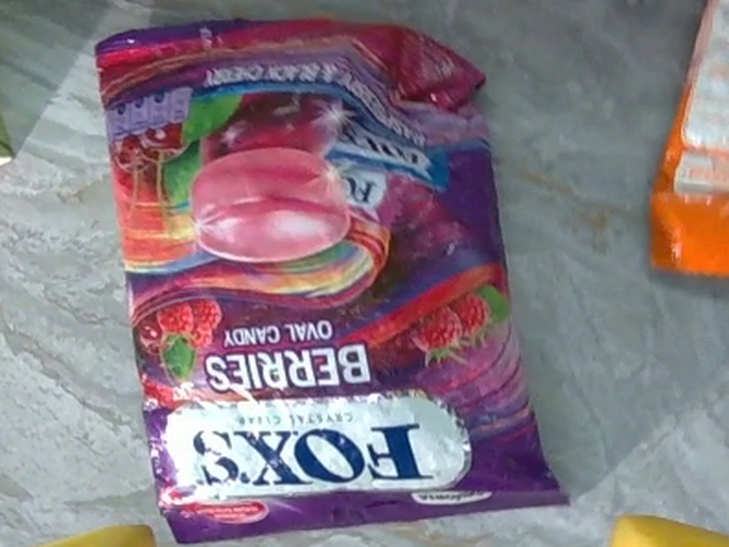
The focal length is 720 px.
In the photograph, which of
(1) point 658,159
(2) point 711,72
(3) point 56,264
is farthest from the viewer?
(3) point 56,264

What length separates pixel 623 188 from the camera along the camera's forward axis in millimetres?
206

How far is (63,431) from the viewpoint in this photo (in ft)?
0.882

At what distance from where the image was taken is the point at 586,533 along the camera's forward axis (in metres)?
0.215

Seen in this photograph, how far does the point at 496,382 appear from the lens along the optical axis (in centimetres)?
19.3

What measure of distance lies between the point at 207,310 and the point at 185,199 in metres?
0.033

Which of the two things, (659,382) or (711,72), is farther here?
(659,382)

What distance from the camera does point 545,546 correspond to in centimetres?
21.9

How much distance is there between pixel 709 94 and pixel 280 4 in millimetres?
132

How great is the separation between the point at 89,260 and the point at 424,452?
0.464 ft

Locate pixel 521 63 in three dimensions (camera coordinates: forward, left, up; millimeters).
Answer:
(211, -46, 62)

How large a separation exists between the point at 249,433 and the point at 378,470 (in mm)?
40

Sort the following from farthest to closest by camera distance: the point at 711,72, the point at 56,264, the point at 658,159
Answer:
1. the point at 56,264
2. the point at 658,159
3. the point at 711,72

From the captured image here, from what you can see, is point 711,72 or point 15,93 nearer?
point 711,72

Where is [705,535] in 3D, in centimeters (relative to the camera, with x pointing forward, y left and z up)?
(8.3, -4.0, -3.1)

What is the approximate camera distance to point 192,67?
22.1cm

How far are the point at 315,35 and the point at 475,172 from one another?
6.1cm

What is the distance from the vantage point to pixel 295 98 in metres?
0.198

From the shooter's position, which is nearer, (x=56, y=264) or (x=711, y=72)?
(x=711, y=72)

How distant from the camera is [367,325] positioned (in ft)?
0.637

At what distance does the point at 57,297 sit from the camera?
0.264 metres

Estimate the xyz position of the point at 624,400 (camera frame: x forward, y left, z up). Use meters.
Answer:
(0.210, -0.077, -0.037)

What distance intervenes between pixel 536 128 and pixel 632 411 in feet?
0.289
